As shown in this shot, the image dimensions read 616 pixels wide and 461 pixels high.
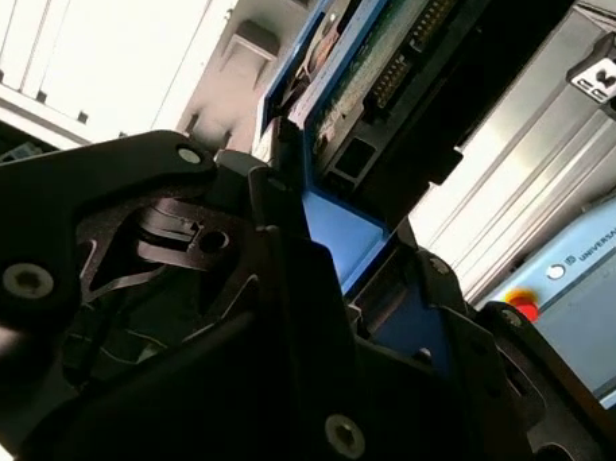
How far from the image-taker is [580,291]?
549 millimetres

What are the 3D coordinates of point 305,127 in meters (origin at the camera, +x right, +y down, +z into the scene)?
(-0.001, -0.030, 0.157)

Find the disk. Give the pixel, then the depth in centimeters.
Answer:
(399, 14), 13.1 centimeters

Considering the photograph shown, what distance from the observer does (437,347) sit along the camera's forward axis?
0.102m

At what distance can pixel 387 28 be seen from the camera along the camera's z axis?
0.446ft

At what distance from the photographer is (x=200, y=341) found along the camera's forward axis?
8.0cm

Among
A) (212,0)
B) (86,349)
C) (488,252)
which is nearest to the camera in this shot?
(212,0)

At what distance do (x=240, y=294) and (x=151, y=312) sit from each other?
5.350 feet

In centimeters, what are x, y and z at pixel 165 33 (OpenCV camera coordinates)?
(-12.2, -16.9, 44.5)

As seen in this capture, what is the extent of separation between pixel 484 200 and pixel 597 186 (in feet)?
0.356

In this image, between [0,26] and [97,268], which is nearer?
[97,268]

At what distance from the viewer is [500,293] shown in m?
0.549

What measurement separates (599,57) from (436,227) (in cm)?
25.0

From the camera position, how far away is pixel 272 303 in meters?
0.085

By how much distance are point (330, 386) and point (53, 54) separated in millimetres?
476

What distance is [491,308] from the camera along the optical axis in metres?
0.127

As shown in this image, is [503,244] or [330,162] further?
[503,244]

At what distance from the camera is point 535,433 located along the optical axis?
0.109m
